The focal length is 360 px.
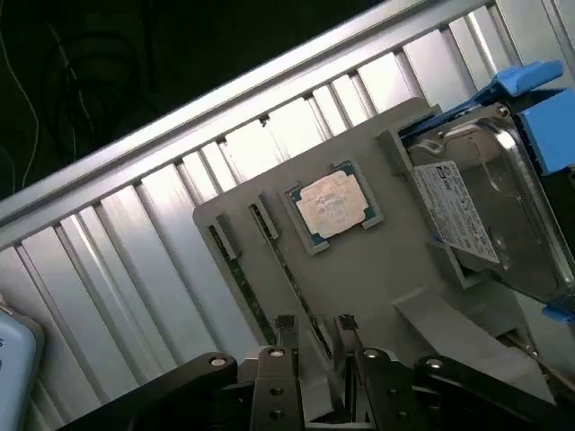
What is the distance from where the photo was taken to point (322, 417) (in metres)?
0.255

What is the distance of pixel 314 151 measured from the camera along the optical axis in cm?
27.8

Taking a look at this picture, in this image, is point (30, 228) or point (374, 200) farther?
point (30, 228)

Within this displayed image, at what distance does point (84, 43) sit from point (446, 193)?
122.8 centimetres

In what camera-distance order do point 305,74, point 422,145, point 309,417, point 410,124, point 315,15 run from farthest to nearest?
1. point 315,15
2. point 305,74
3. point 309,417
4. point 410,124
5. point 422,145

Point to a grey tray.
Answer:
(377, 278)

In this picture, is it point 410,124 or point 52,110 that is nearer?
point 410,124

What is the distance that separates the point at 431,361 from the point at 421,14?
0.274 meters

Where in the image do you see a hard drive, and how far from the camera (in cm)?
[485,215], 17.7 cm

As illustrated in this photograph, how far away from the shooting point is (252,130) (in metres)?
0.285

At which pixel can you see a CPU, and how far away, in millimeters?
[333, 205], 266 millimeters

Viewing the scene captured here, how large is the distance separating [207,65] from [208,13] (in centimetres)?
15.1

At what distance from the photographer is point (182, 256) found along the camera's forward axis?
0.294m

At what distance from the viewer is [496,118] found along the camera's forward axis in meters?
0.140

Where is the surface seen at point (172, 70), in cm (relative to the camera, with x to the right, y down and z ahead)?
(-34.0, -44.7, 105.2)

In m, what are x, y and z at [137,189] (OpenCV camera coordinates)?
(-0.125, -0.025, 0.295)

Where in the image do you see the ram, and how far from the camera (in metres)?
(286, 269), 0.283 metres

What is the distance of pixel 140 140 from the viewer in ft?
0.939

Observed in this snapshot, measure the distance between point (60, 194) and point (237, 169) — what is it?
151mm

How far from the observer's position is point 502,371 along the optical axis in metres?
0.152

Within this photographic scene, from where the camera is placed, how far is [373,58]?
0.915 feet
